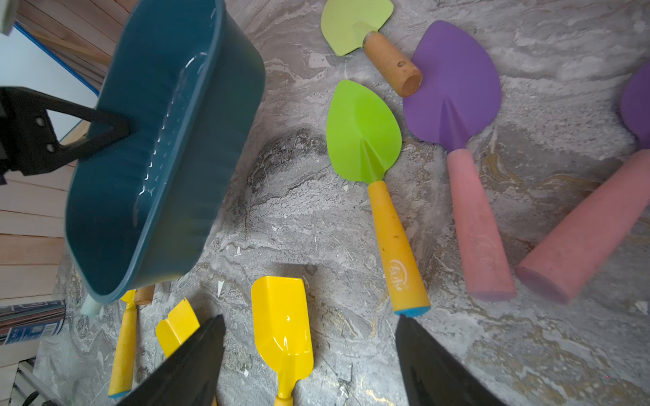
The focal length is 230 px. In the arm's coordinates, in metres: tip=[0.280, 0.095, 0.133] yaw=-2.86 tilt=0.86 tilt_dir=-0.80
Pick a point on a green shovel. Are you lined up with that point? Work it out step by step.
Green shovel: pixel (362, 134)
Going straight down, the gripper lands at: (380, 296)
Error right in the picture: about -0.005 m
Error up in the picture: about 0.147 m
Picture right, in the arm's axes = (cos(yaw), sin(yaw)) = (cos(-2.86), sin(-2.86)) = (-0.961, -0.278)
Picture up, in the arm's axes = (-sin(yaw), cos(yaw)) = (0.278, -0.961)
Move = error right * picture right + error up * picture up = -0.005 * (-0.961, -0.278) + 0.147 * (0.278, -0.961) = (0.046, -0.140) m
New position = tip + move = (0.280, 0.095) + (0.046, -0.140) = (0.326, -0.045) m
Distance to move = sqrt(0.046^2 + (-0.140)^2) = 0.147 m
Lined up (within 0.02 m)? 0.147 >= 0.02, so no
